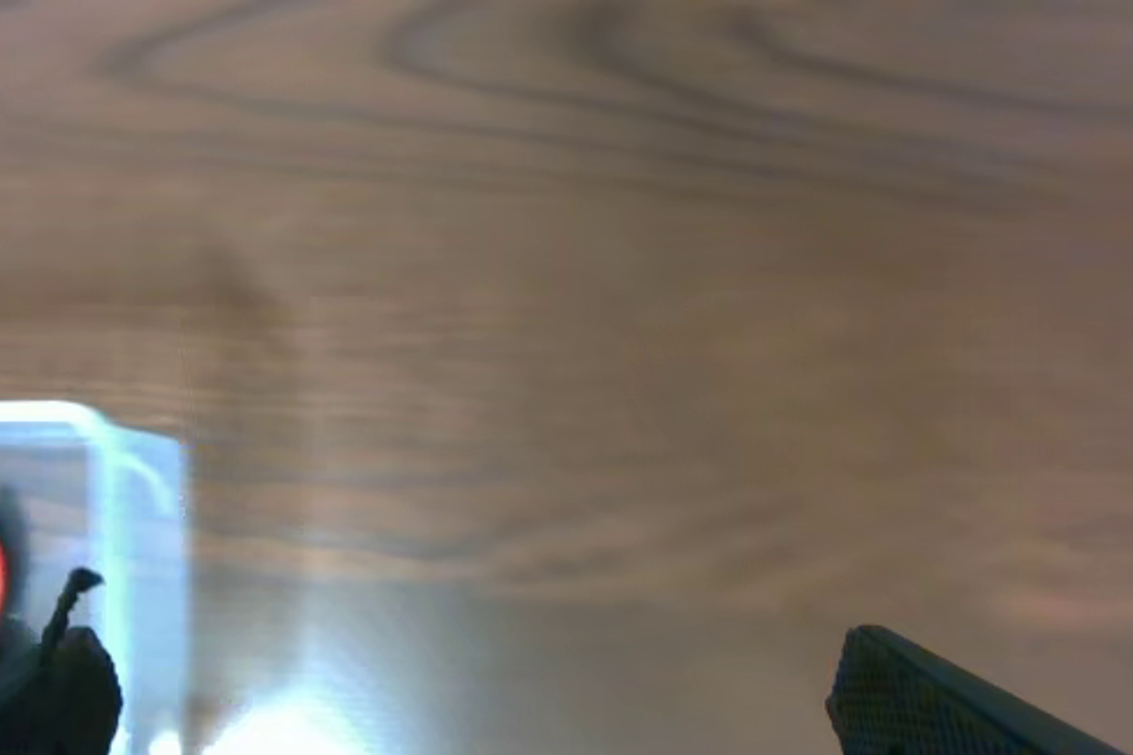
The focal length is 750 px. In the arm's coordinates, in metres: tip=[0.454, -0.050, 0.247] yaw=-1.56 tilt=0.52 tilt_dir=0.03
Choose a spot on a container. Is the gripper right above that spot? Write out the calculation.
Container: pixel (128, 494)
Spot straight below the gripper: (477, 539)
Error right in the image ≈ -0.165 m
Error up in the image ≈ 0.020 m
Image right, in the arm's axes = (cos(yaw), sin(yaw)) = (cos(-1.56), sin(-1.56)) = (0.011, -1.000)
Image up, in the arm's axes = (-sin(yaw), cos(yaw)) = (1.000, 0.011)
Move = error right * image right + error up * image up = -0.165 * (0.011, -1.000) + 0.020 * (1.000, 0.011) = (0.018, 0.165) m
Target = tip + move = (0.454, -0.050) + (0.018, 0.165) = (0.472, 0.115) m
Distance to move = sqrt(0.018^2 + 0.165^2) = 0.166 m
Lined up (within 0.02 m)? 0.166 >= 0.02, so no
